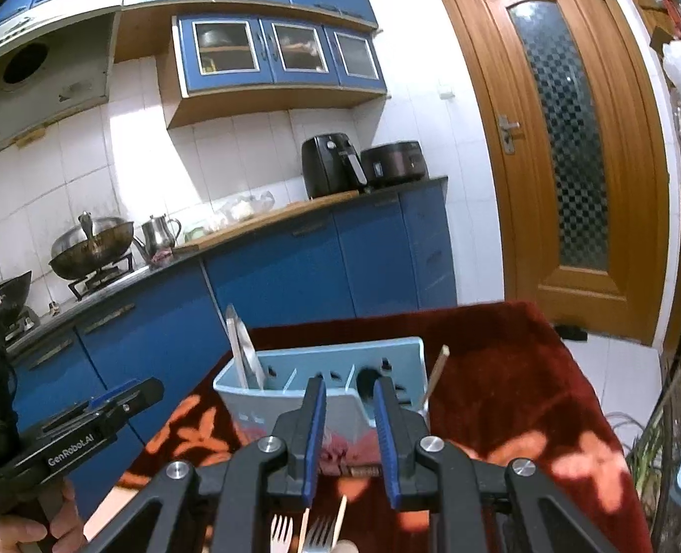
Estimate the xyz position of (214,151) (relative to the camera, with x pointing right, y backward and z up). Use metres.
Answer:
(-0.553, -1.196, 0.562)

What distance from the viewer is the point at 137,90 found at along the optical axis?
91.4 centimetres

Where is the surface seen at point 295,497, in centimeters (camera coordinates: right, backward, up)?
(-1.2, -6.1, -5.4)

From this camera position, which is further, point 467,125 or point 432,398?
point 467,125

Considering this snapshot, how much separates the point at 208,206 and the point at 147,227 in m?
0.304

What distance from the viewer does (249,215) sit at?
1.026 m

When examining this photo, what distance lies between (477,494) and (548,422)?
27.4 cm

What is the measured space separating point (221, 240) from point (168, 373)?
0.376 m

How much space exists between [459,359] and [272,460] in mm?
356

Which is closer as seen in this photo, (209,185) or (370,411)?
(370,411)

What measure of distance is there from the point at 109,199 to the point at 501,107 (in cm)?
168.1

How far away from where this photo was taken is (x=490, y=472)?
64 millimetres

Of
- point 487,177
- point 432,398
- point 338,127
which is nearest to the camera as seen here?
point 432,398

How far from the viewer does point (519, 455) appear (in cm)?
21.9

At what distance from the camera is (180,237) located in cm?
110.0

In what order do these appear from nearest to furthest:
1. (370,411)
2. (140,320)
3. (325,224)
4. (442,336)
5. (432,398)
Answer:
(370,411)
(432,398)
(442,336)
(140,320)
(325,224)

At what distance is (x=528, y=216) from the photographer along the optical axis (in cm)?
121.1

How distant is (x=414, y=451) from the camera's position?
2.87 inches

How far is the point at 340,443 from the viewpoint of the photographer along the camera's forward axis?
9.01 inches

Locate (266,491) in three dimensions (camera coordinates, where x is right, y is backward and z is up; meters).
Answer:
(-0.019, -0.061, -0.053)

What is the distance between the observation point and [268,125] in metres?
1.357

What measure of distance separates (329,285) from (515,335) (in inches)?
28.21

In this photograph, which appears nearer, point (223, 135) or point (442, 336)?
point (442, 336)
